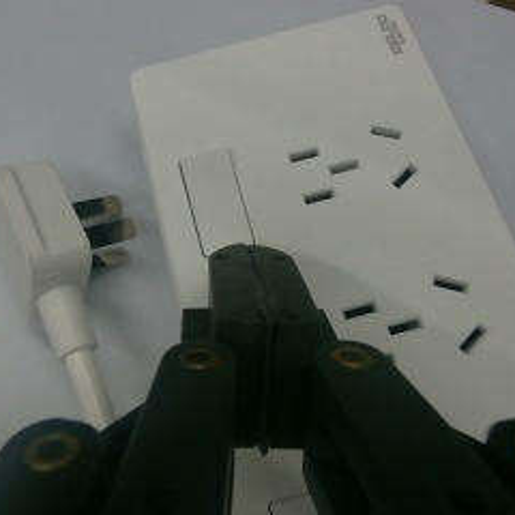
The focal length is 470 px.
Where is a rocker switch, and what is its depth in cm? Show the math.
Location: (213, 198)
Opposite edges: (192, 207), (241, 193)
Apparent size = sqrt((241 - 192)^2 + (207 - 193)^2) = 51 px
Physical size ≈ 1.3 cm
Distance from the camera = focal length * physical size / apparent size = 470 * 1.3 / 51 = 12.0 cm
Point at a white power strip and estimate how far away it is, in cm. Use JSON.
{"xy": [350, 162], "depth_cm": 12.2}
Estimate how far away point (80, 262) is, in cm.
11.4
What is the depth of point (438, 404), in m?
0.10
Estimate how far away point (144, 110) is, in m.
0.13
